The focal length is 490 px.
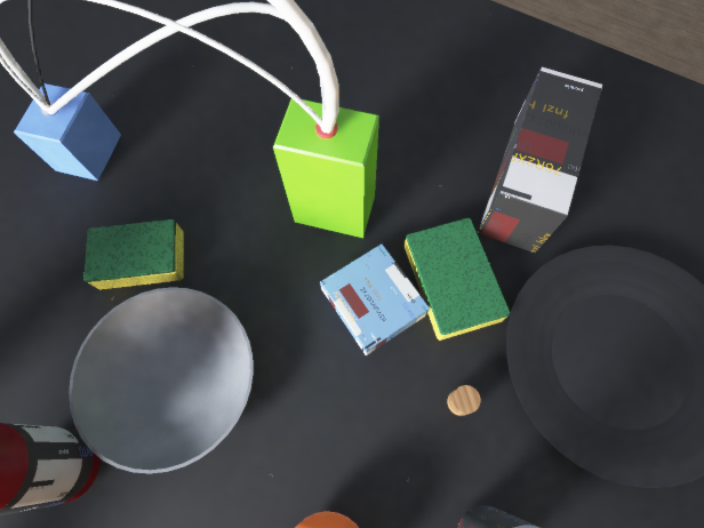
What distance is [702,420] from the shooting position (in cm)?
46.6

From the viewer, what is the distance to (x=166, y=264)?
50.9cm

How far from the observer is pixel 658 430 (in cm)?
46.8

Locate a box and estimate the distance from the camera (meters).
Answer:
(542,160), 0.475 meters

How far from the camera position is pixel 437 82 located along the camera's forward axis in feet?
2.056

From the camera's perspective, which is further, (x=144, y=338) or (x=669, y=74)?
(x=669, y=74)

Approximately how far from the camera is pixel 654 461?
0.451 metres

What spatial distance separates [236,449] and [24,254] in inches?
12.94

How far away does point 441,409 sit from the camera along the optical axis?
483mm

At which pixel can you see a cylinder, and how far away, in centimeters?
(464,400), 45.6 centimeters

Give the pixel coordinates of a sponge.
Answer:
(134, 254)

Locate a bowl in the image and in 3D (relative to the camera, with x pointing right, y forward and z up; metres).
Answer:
(160, 380), at (-0.194, 0.494, -0.118)

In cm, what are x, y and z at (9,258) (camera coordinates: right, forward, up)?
(-38.4, 54.9, 0.6)

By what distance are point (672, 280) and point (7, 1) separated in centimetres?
92.4

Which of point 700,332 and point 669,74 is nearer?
point 700,332

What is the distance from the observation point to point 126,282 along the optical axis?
52.3cm

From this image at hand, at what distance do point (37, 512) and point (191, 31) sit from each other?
45.0 cm

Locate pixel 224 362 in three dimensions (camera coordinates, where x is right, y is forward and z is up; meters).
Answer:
(-0.130, 0.496, -0.101)

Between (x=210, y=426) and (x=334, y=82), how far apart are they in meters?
0.334

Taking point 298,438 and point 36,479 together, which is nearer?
point 36,479

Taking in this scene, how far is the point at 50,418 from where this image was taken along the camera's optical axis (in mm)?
487
